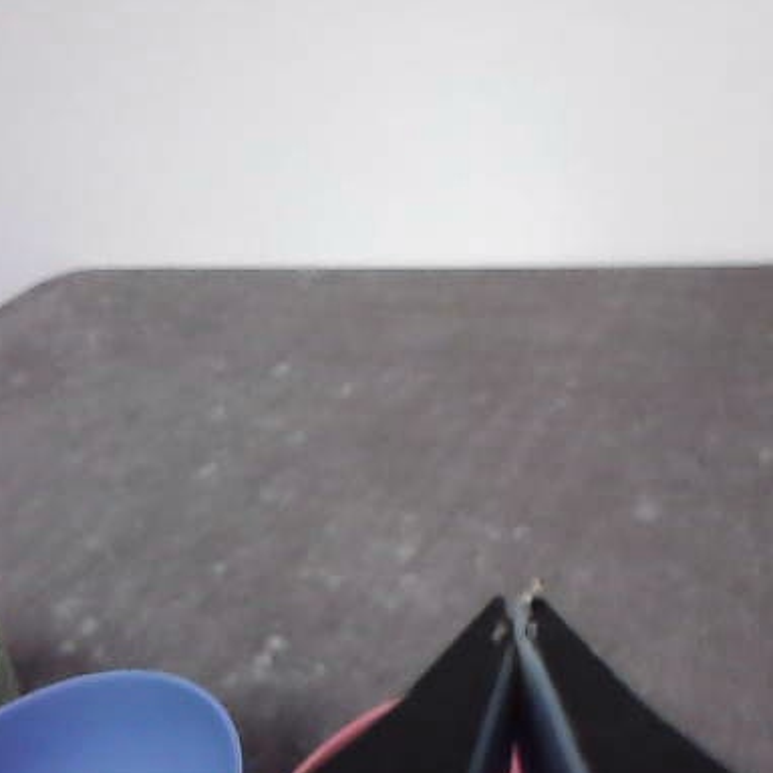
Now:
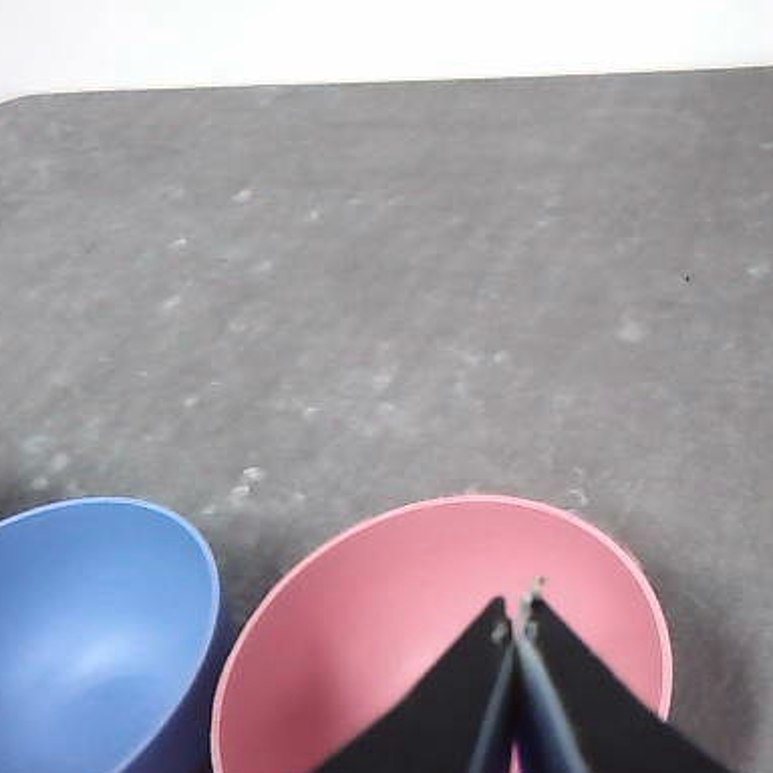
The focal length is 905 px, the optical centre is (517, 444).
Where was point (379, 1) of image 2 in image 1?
[416, 198]
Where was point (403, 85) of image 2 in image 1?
[434, 271]
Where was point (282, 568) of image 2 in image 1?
[302, 744]
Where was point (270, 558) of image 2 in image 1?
[289, 733]
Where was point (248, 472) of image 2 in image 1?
[272, 641]
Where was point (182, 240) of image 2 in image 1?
[221, 410]
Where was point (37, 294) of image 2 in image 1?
[79, 459]
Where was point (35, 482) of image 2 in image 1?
[62, 646]
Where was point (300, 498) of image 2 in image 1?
[321, 670]
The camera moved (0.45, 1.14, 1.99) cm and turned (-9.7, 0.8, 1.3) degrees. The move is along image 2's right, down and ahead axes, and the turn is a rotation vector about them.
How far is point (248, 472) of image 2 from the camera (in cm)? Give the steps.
In image 1: (272, 641)
Lens distortion: small
With the camera's turn undone = (272, 641) rotated by (9.7, -0.8, -1.3) degrees = (267, 491)
Disparity in x = 267 - 248 = 19 px
Pixels from centre = 267 - 517 = -250 px
Depth = (focal length * move right - pixels from centre * move ahead) / disparity = (905 * 0.45 - (-250) * 1.99) / 19 = (407.25 - (-497.5)) / 19 = 904.75 / 19 = 47.6 cm
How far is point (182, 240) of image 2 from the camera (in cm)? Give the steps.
In image 1: (221, 410)
Lens distortion: small
With the camera's turn undone = (221, 410) rotated by (9.7, -0.8, -1.3) degrees = (198, 261)
Disparity in y = 261 - 240 = 21 px
Pixels from centre = 261 - 444 = -183 px
Depth = (focal length * move down - pixels from centre * move ahead) / disparity = (905 * 1.14 - (-183) * 1.99) / 21 = (1031.7 - (-364.17)) / 21 = 1395.87 / 21 = 66.5 cm
